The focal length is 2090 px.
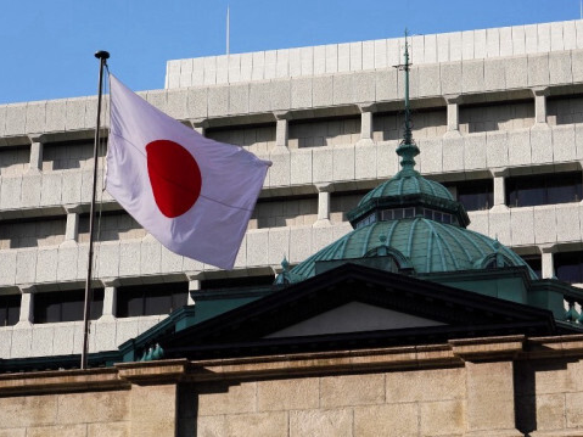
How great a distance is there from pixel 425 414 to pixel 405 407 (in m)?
0.38

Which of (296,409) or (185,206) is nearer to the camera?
(296,409)

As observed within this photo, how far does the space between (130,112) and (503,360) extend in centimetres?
1332

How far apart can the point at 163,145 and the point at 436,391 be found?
1185 cm

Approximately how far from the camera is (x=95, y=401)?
38.4 meters

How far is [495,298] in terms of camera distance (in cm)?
5490

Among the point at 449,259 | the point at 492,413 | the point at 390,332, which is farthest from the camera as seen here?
the point at 449,259

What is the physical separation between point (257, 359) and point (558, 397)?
18.0ft

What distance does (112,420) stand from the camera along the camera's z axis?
38155 millimetres

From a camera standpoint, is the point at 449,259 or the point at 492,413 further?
the point at 449,259

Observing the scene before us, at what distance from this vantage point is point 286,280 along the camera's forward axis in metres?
63.4

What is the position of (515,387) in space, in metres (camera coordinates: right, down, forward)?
(3.87, 2.93, 36.26)

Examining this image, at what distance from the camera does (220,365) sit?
1493 inches

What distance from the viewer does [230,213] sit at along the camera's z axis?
45957 mm

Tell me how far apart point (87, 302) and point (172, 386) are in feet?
16.3

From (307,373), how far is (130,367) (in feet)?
10.5

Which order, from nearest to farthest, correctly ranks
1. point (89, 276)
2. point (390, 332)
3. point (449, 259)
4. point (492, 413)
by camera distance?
point (492, 413) → point (89, 276) → point (390, 332) → point (449, 259)

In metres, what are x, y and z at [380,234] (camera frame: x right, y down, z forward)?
(2.82, 0.50, 66.47)

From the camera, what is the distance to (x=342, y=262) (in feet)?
193

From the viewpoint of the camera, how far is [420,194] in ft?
227

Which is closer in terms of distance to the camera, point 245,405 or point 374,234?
point 245,405

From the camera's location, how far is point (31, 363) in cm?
5683

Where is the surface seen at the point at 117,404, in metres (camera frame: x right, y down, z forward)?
(-3.18, 3.40, 38.25)
